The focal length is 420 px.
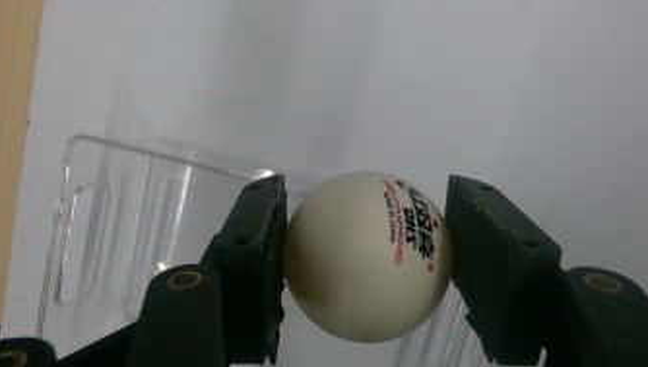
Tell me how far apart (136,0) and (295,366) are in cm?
30.8

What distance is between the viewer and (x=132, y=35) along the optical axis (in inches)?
13.07

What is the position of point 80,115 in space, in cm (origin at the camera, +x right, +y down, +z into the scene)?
(-20.3, -5.7, 35.2)

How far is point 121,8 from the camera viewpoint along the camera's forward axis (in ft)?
1.089

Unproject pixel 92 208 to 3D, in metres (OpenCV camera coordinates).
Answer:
(-0.196, 0.021, 0.358)

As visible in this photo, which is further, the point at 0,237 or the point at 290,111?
the point at 0,237

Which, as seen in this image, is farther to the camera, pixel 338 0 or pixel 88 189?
pixel 88 189

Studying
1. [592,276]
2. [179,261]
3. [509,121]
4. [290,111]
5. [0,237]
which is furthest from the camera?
[0,237]

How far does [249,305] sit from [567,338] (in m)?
0.050

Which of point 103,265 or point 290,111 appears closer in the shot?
point 290,111

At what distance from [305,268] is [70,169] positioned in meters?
0.353

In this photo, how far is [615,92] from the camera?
254mm

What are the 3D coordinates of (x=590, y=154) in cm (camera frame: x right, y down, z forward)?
(16.8, -1.8, 26.1)

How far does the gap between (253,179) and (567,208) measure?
216mm

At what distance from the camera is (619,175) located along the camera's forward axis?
258 millimetres

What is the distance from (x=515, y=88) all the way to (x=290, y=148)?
0.157m

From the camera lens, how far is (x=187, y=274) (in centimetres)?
7.0

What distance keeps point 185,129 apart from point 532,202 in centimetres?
25.6

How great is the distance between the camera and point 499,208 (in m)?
0.078

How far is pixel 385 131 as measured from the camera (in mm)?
291

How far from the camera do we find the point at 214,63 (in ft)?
1.041

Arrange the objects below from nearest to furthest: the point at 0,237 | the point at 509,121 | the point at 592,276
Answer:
the point at 592,276 < the point at 509,121 < the point at 0,237

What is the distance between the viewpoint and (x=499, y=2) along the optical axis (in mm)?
264
